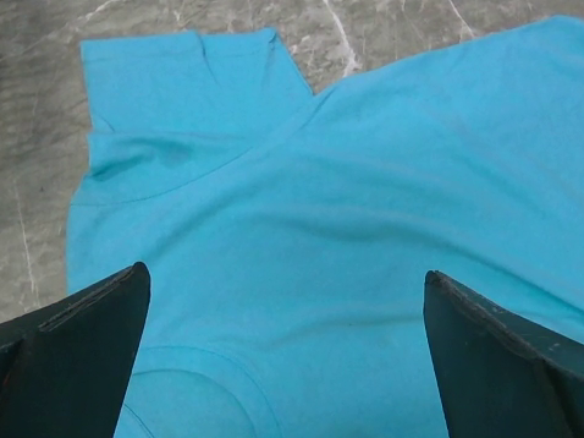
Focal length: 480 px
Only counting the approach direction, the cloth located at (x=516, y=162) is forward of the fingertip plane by twenty-one centimetres.
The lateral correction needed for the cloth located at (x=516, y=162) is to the right.
